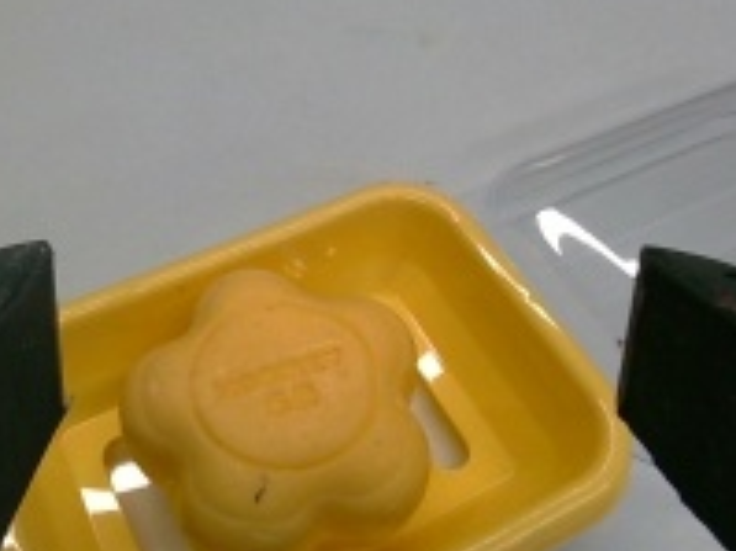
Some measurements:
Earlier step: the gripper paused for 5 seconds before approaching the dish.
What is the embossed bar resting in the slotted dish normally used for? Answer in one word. Washing
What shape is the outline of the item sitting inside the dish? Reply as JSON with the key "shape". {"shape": "flower"}
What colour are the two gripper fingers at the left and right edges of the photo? They are black.
What's the distance from my viewpoint to the yellow soap dish at pixel <515, 360>, in inches? Digits only. 7.7
hey which is further back, the orange flower-shaped soap at pixel <279, 408> or the spot at <423, 404> spot at <423, 404>
What's the as-the-crow-flies distance from the orange flower-shaped soap at pixel <279, 408> to the spot at <423, 404>, in inches? Digits only. 2.3
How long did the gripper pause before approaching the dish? 5 seconds
